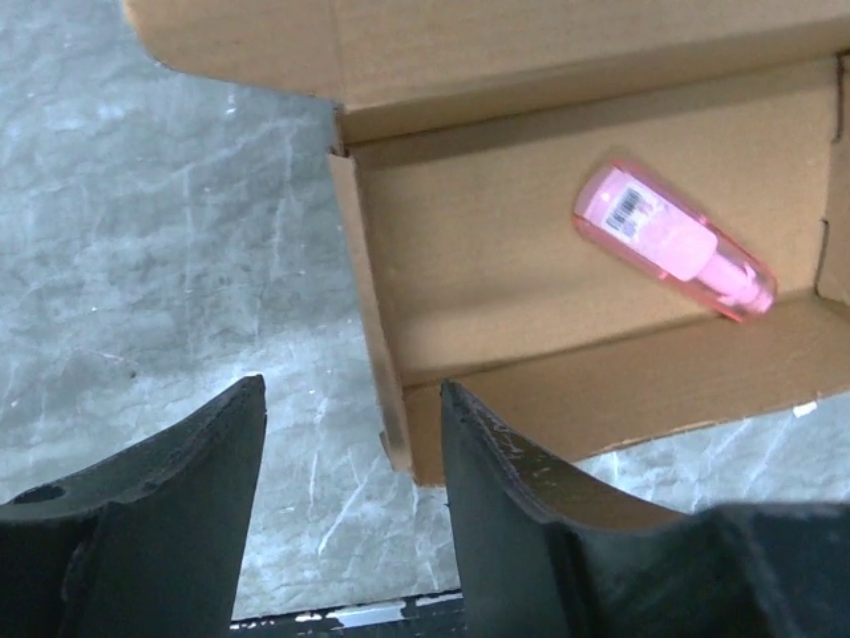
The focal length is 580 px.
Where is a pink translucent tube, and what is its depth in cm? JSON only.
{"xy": [632, 215], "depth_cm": 18.5}
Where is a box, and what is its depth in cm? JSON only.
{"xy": [492, 92], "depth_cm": 14.1}
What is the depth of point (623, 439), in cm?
17.9
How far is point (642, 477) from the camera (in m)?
0.244
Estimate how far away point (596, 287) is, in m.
0.208
